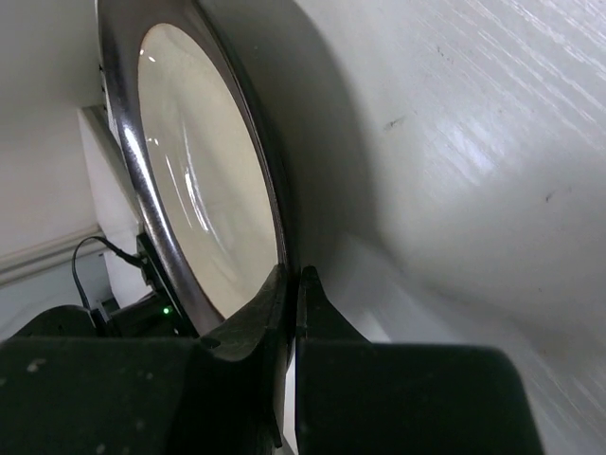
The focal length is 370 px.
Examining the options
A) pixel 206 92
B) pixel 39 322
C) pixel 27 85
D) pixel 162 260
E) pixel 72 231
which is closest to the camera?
pixel 206 92

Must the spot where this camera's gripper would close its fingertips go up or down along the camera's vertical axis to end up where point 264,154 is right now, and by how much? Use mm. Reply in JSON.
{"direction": "up", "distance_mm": 42}

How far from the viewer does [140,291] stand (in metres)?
0.554

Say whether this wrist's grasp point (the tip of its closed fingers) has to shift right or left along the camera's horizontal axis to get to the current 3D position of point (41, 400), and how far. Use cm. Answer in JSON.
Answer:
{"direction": "left", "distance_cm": 1.6}

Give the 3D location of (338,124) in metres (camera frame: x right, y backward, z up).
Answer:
(0.010, -0.136, 0.037)

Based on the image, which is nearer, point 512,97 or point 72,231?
point 512,97

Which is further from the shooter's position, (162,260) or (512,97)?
(162,260)

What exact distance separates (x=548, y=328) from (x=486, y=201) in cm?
3.9

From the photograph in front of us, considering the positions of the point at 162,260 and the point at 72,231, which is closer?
the point at 162,260

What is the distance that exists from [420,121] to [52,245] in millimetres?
744

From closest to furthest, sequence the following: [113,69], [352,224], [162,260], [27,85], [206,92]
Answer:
1. [352,224]
2. [206,92]
3. [113,69]
4. [162,260]
5. [27,85]

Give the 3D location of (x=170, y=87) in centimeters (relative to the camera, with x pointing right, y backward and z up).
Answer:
(-8.6, -22.6, 8.4)

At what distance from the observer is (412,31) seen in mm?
102

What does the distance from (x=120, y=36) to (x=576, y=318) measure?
0.262 m

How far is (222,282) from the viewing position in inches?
10.15

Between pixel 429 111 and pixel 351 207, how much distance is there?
0.051m

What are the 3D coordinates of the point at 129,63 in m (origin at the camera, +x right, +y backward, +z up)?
(-0.116, -0.235, 0.103)

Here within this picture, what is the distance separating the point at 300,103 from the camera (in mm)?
148

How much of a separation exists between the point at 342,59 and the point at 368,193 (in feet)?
0.154

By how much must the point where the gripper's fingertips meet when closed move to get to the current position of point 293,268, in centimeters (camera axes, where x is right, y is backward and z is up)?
(-0.1, 1.9, 0.4)

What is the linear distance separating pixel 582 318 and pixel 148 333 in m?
0.388

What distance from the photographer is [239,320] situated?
0.088 m

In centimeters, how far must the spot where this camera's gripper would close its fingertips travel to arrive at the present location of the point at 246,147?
7.3

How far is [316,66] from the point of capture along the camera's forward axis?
13.4 cm

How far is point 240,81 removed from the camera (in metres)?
0.122

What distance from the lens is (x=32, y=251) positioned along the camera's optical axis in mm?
643

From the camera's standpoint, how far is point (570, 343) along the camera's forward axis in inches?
3.82
